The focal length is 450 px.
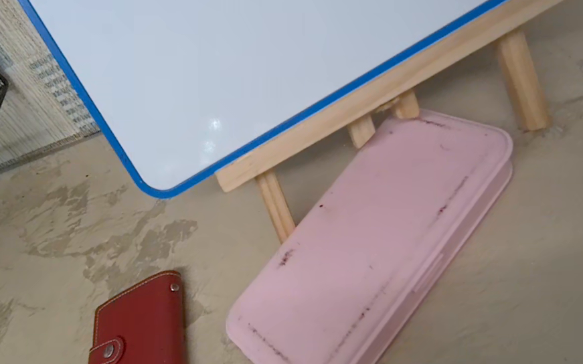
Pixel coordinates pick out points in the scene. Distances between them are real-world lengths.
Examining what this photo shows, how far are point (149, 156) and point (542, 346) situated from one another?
0.813 ft

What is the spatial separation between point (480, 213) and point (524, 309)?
6.0 cm

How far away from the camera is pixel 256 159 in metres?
0.288

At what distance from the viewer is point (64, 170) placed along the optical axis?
55.7 centimetres

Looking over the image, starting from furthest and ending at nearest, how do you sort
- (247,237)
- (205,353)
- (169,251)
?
(169,251) → (247,237) → (205,353)

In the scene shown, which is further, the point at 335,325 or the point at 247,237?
the point at 247,237

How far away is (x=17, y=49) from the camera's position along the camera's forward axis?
1.783ft

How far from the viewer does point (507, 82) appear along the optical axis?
323mm

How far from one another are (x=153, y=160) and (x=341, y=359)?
166mm

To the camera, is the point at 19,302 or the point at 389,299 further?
the point at 19,302

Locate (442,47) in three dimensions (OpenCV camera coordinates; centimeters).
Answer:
(8.4, -7.0, 28.4)

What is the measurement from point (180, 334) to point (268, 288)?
0.270 ft

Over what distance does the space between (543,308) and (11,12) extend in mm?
588

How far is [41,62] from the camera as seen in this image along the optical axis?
55.7cm

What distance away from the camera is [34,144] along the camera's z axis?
2.099ft

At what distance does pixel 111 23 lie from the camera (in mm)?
268

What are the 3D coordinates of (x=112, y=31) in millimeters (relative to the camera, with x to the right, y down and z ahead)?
(-108, -83, 269)

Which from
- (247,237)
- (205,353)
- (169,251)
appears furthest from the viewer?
(169,251)

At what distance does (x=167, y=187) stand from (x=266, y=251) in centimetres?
9.5

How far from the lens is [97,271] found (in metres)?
0.411

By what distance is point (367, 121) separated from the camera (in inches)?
12.26

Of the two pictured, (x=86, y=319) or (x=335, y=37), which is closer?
(x=335, y=37)

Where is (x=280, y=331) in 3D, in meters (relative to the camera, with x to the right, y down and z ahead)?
(-0.008, 0.085, 0.267)
